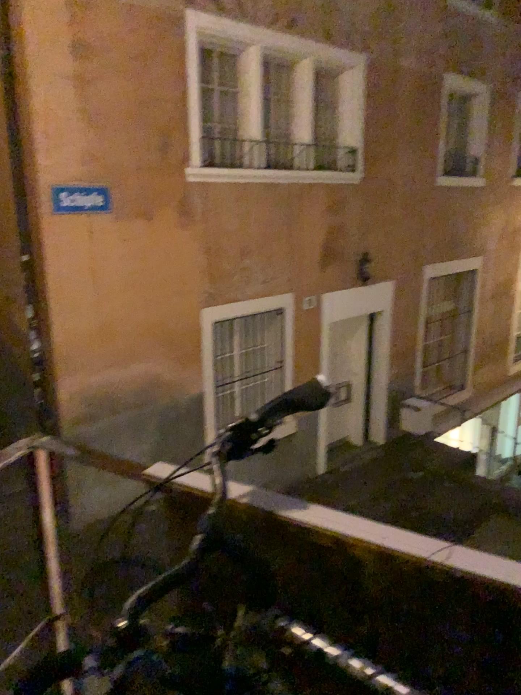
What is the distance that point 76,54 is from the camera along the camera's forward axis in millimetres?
4395

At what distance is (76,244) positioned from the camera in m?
4.67

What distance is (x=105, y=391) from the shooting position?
4.99 metres

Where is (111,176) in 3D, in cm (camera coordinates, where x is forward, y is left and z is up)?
(476, 123, 136)

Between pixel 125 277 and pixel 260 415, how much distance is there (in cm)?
430

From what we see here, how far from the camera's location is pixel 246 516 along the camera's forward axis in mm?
948

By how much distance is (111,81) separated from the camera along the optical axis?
4621 mm

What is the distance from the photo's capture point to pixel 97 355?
491 centimetres

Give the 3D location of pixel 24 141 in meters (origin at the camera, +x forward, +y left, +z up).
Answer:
(4.34, 1.78, 1.50)

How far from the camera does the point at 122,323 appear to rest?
4.99m

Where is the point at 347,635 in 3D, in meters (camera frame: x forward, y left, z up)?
(0.98, -0.15, -0.50)

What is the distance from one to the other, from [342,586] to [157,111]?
15.7ft

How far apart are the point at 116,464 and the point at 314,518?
0.40 meters

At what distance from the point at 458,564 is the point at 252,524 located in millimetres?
336

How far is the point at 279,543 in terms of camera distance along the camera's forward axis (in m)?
0.98

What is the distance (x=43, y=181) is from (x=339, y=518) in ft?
13.9

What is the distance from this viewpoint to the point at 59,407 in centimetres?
487
